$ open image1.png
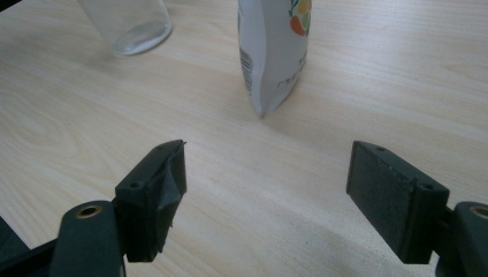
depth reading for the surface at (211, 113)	208 mm.
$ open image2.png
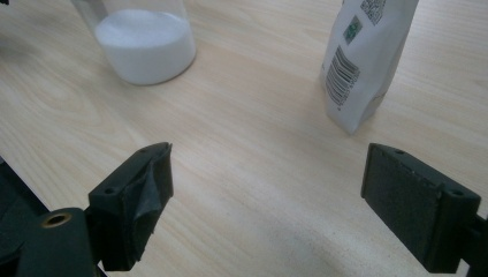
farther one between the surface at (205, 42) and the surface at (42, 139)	The surface at (205, 42).
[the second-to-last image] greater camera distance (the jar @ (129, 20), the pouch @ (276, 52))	The jar.
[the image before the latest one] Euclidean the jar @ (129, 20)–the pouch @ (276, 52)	191 mm.
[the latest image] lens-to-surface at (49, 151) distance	191 mm.
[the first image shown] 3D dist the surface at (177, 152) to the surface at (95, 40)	330 mm.
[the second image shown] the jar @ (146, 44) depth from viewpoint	193 mm.
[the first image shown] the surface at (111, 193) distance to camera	181 mm.
